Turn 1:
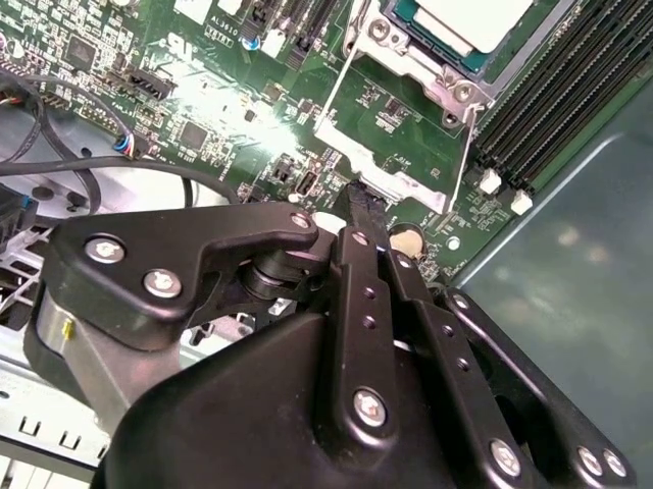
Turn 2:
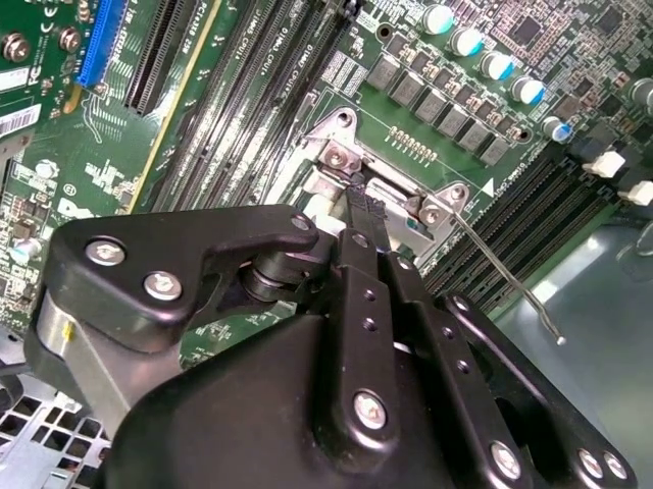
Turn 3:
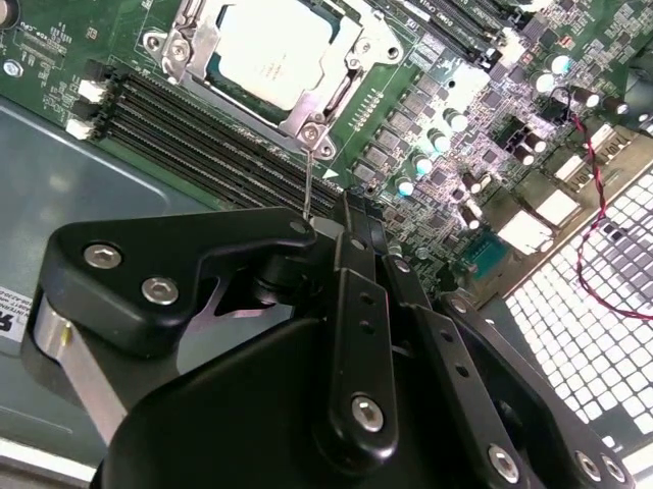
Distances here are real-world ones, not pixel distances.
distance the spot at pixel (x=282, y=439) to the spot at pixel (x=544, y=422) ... 5.9 centimeters
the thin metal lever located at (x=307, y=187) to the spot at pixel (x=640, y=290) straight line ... 15.2 centimeters
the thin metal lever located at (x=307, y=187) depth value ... 21.5 centimeters
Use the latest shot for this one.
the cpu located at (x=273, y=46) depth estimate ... 17.6 centimeters
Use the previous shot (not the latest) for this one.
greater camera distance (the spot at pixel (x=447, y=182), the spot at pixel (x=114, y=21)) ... the spot at pixel (x=447, y=182)
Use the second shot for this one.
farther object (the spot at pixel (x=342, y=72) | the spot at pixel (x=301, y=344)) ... the spot at pixel (x=342, y=72)
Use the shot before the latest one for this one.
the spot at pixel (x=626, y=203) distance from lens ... 15.2 centimeters
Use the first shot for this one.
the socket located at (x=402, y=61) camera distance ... 17.2 centimeters
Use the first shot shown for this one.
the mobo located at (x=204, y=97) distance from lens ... 18.8 centimeters
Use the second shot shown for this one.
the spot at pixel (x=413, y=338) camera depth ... 9.5 centimeters
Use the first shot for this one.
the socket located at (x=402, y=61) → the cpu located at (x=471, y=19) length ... 3.1 centimeters
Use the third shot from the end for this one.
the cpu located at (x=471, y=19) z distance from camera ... 16.1 centimeters
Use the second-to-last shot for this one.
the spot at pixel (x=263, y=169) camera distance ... 16.2 centimeters
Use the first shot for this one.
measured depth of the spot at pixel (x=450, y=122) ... 19.1 centimeters
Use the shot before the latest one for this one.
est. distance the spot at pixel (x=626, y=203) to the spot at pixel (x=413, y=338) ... 11.6 centimeters
